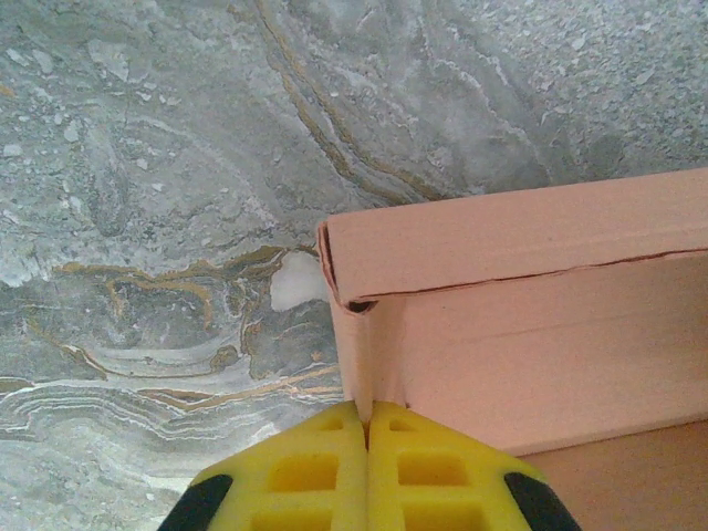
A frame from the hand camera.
Prompt: How far away from the viewer does point (628, 329) sit? Round it. Don't use digits.
Response: Fourteen centimetres

Prompt: Along the viewing direction, how far away is point (441, 188)? Round it. Don't use digits.
Response: Thirteen centimetres

Prompt: Camera distance of point (207, 311)? Round it. Don't use digits.
Response: Thirteen centimetres

